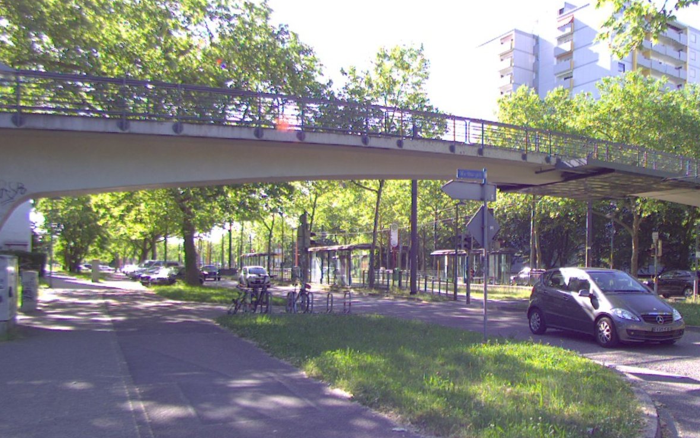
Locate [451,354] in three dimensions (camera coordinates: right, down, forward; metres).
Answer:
(1.56, 1.98, 8.75)

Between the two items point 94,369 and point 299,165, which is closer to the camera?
point 94,369

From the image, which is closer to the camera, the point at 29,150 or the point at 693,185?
the point at 29,150

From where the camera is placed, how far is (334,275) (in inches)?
1555

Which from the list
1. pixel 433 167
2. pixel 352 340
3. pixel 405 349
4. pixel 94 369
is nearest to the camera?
pixel 94 369

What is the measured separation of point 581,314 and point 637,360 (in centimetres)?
286

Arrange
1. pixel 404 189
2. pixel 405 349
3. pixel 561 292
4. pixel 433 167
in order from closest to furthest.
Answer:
pixel 405 349 → pixel 561 292 → pixel 433 167 → pixel 404 189

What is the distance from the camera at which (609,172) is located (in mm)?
22086

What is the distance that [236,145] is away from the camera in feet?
58.5

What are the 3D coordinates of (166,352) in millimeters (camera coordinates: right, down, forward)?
(-2900, 2061, 9723)

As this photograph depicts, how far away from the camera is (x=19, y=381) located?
24.4ft

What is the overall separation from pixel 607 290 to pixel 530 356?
12.8 ft

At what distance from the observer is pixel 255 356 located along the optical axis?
9.43 meters

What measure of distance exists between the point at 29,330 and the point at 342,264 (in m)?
26.9

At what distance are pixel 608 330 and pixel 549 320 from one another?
6.98ft

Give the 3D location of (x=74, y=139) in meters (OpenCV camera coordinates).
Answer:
(-6.82, -1.88, 16.01)

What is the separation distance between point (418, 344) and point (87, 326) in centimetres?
748

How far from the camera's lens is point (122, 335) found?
38.7 feet

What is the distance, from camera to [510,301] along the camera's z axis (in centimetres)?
2424

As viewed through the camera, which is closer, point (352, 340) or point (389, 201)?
point (352, 340)

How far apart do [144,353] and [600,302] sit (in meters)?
8.53

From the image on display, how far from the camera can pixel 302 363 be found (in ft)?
28.5

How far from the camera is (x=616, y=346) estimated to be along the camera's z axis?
1095 centimetres
